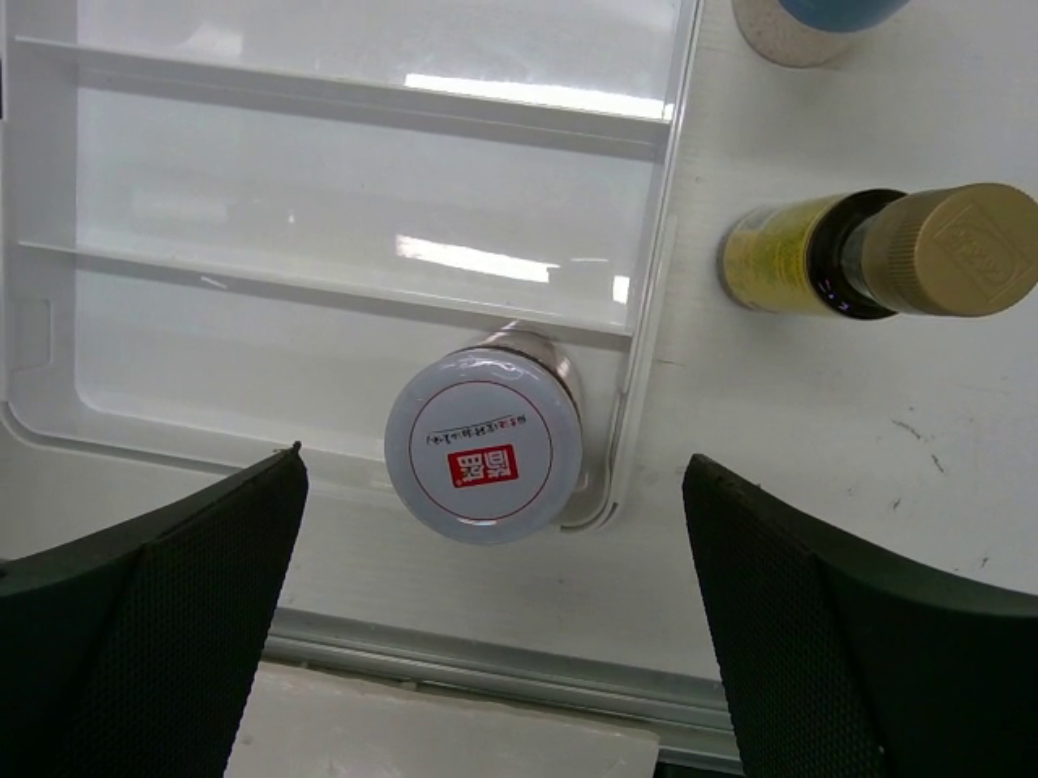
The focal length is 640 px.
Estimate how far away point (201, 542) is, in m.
0.101
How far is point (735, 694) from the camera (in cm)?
11.4
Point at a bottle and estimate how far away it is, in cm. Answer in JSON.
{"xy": [873, 252], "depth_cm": 14.9}
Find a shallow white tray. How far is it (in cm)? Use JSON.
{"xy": [276, 203], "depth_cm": 28.3}
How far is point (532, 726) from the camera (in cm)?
32.8
